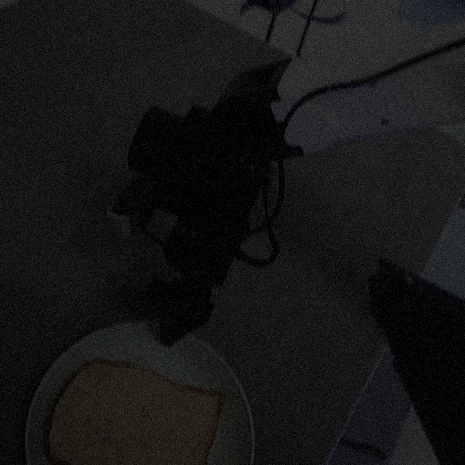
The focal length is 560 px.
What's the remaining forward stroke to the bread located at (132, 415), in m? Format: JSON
{"answer_m": 0.298}
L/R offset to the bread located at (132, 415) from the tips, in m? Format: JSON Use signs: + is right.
{"right_m": -0.049}
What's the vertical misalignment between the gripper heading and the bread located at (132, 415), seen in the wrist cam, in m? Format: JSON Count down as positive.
{"down_m": 0.321}
